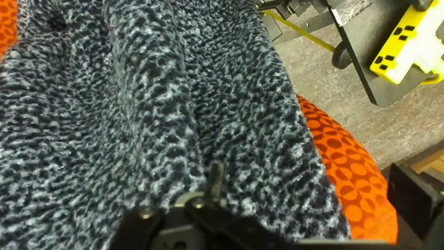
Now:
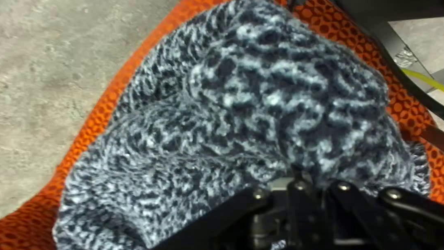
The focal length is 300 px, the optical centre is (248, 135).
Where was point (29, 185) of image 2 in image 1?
out of view
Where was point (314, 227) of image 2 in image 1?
on the gripper
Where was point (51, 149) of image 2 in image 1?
out of view
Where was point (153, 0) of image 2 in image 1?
out of view
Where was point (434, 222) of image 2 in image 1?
on the gripper
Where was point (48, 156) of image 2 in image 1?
out of view
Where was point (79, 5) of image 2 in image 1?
out of view
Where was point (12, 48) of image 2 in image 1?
out of view
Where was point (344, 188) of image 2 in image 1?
on the gripper
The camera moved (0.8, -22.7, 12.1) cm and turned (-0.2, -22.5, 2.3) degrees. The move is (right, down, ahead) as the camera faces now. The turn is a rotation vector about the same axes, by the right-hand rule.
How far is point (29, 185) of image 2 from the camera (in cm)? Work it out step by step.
In image 1: out of view, so can't triangulate
Depth by eye ≈ 113.4 cm
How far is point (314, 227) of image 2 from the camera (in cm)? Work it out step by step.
In image 1: it moves with the camera, so can't triangulate
Depth by eye ≈ 9.3 cm
